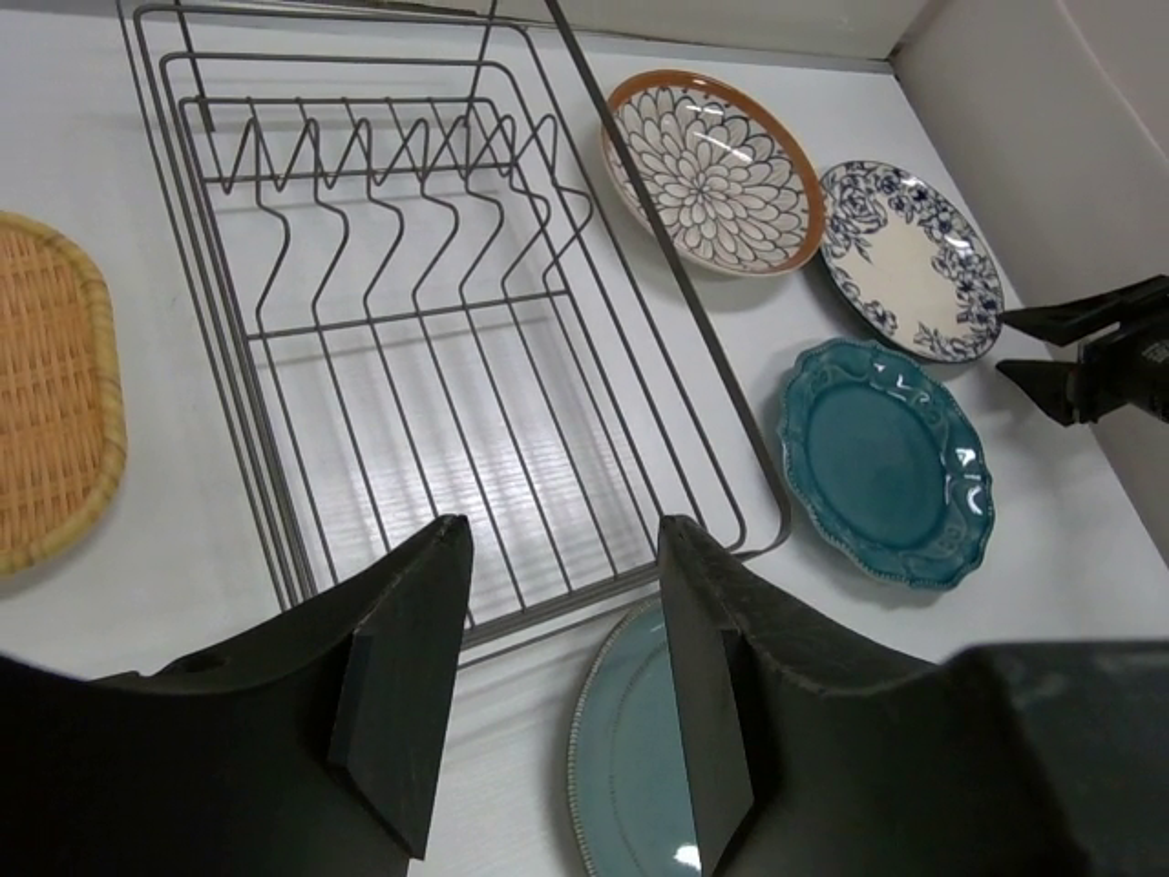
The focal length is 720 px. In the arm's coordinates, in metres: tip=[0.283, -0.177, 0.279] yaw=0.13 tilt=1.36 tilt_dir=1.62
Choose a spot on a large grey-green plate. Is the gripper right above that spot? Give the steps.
Large grey-green plate: at (627, 768)
Going straight down, the gripper lands at: (400, 690)
Error right in the image ≈ 0.126 m
Error up in the image ≈ -0.037 m
Image right, in the arm's axes = (cos(yaw), sin(yaw)) = (cos(0.13), sin(0.13)) = (0.992, 0.130)
Image up, in the arm's axes = (-sin(yaw), cos(yaw)) = (-0.130, 0.992)
Move = error right × image right + error up × image up = 0.126 × (0.992, 0.130) + (-0.037) × (-0.130, 0.992) = (0.130, -0.020) m
New position = tip + move = (0.283, -0.177) + (0.130, -0.020) = (0.413, -0.197) m
Distance to move = √(0.130² + (-0.020)²) = 0.132 m
Lined up (within 0.02 m)? 0.132 ≥ 0.02, so no
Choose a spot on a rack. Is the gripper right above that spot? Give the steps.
Rack: at (435, 333)
Going straight down, the gripper lands at: (400, 690)
Error right in the image ≈ -0.003 m
Error up in the image ≈ 0.217 m
Image right, in the arm's axes = (cos(yaw), sin(yaw)) = (cos(0.13), sin(0.13)) = (0.992, 0.130)
Image up, in the arm's axes = (-sin(yaw), cos(yaw)) = (-0.130, 0.992)
Move = error right × image right + error up × image up = -0.003 × (0.992, 0.130) + 0.217 × (-0.130, 0.992) = (-0.031, 0.215) m
New position = tip + move = (0.283, -0.177) + (-0.031, 0.215) = (0.252, 0.038) m
Distance to move = √((-0.031)² + 0.215²) = 0.217 m
Lined up (within 0.02 m)? 0.217 ≥ 0.02, so no
